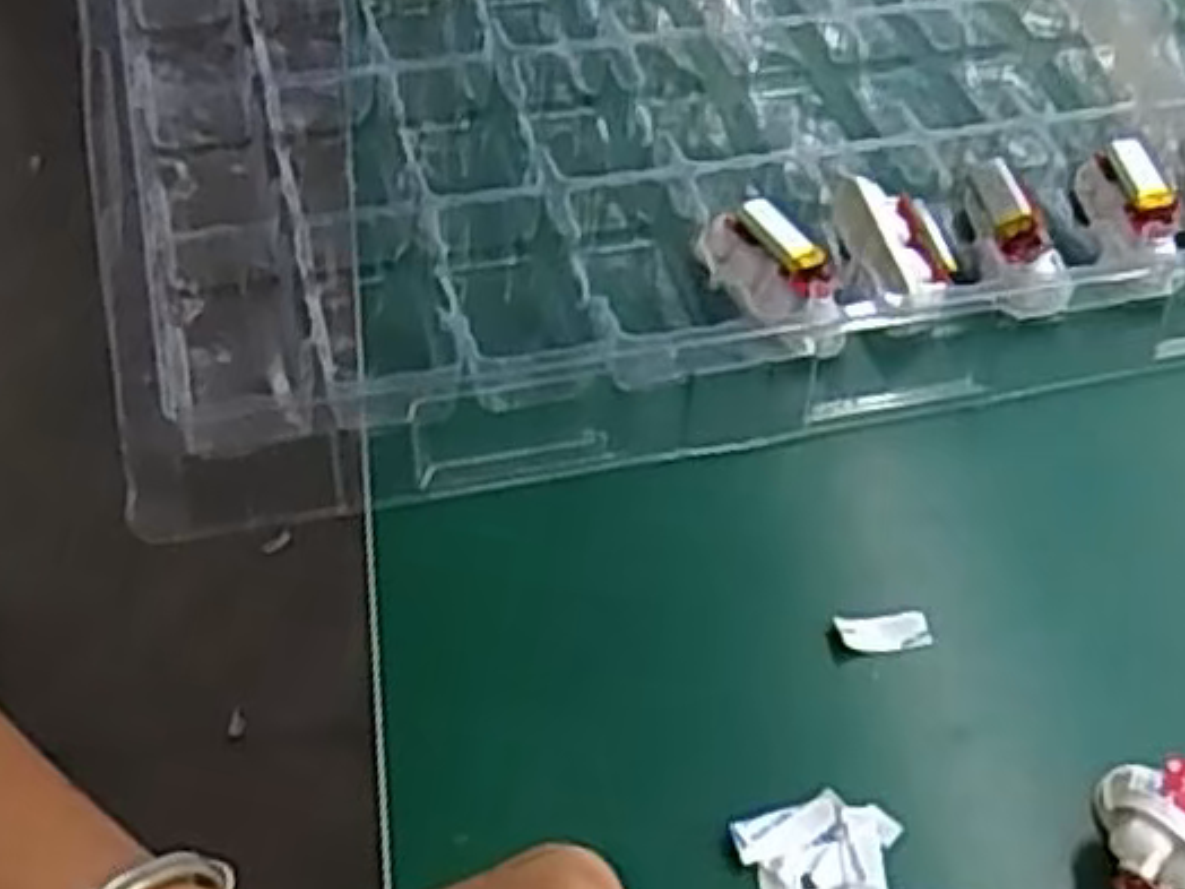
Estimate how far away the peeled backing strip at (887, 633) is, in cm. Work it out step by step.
Edges: (832, 639), (931, 630)
Physical size ≈ 2.7 cm
Size in the image = √((931 − 832)² + (639 − 630)²) = 99 px
Focal length ≈ 1450 px
Distance = focal length × physical size / size in the image = 1450 × 2.7 / 99 = 39.5 cm
